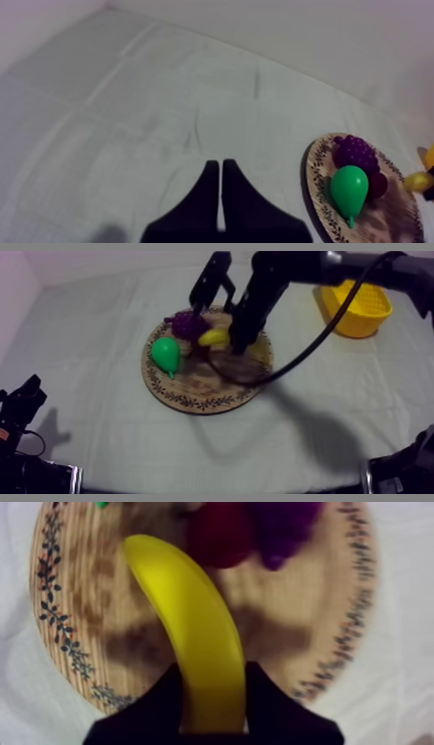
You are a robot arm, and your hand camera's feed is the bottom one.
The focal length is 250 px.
Operator: How far into the scene is the wooden board at (57, 625), counting from the camera, in centimetres?
Robot: 17.4 cm
Operator: What is the depth separation between the small red fruit at (219, 535) and the surface at (414, 628), the farther of the two, in centimetres?
Robot: 7.1 cm
Operator: Any idea how far the small red fruit at (219, 535) is from the grapes at (285, 528), in centimetres?
Robot: 4.4 cm
